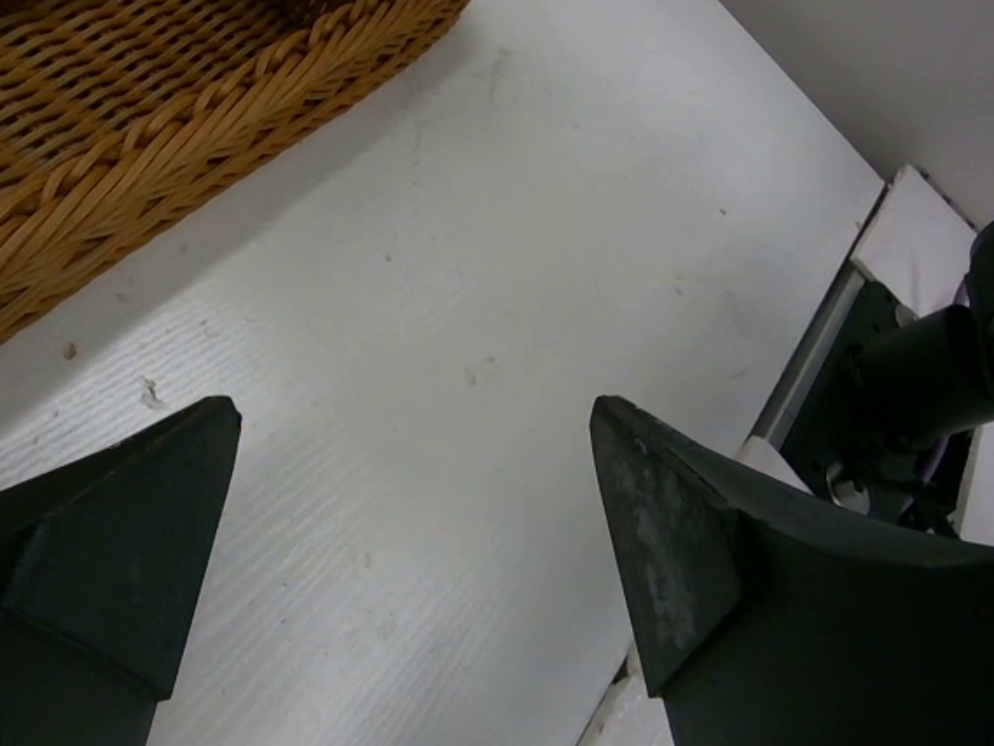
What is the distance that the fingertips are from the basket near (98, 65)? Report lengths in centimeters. 19.6 cm
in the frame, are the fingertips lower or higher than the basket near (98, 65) lower
